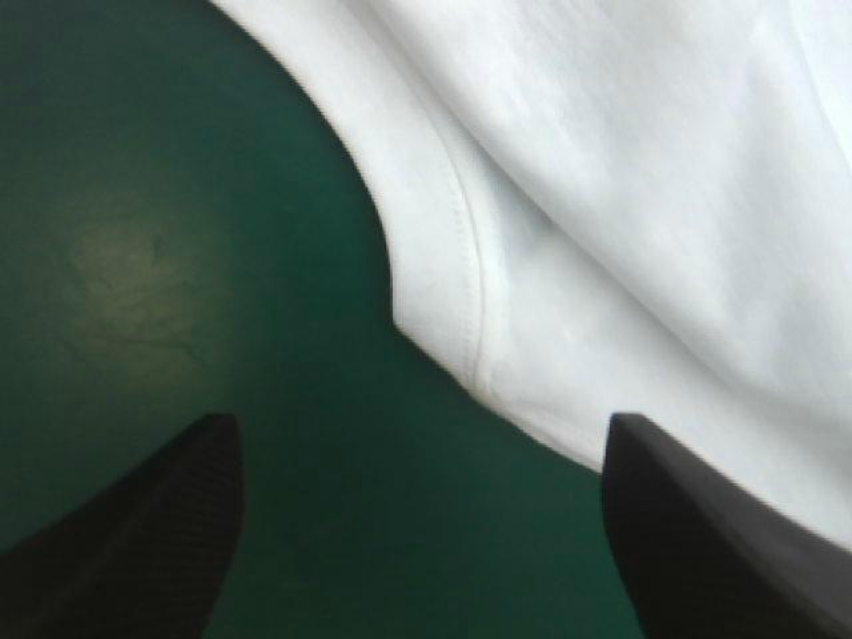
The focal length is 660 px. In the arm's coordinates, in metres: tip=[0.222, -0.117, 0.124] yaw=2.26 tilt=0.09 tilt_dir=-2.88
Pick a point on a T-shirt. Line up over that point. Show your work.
T-shirt: pixel (607, 180)
Where the gripper would land: (418, 360)
Error right in the picture ≈ 0.044 m
Error up in the picture ≈ 0.044 m
Picture right, in the arm's axes = (cos(yaw), sin(yaw)) = (cos(2.26), sin(2.26)) = (-0.636, 0.772)
Picture up, in the arm's axes = (-sin(yaw), cos(yaw)) = (-0.772, -0.636)
Move = error right × picture right + error up × picture up = 0.044 × (-0.636, 0.772) + 0.044 × (-0.772, -0.636) = (-0.062, 0.006) m
New position = tip + move = (0.222, -0.117) + (-0.062, 0.006) = (0.160, -0.111) m
Length of the move = √((-0.062)² + 0.006²) = 0.062 m
Lined up to begin with (within 0.02 m)? 0.062 ≥ 0.02, so no
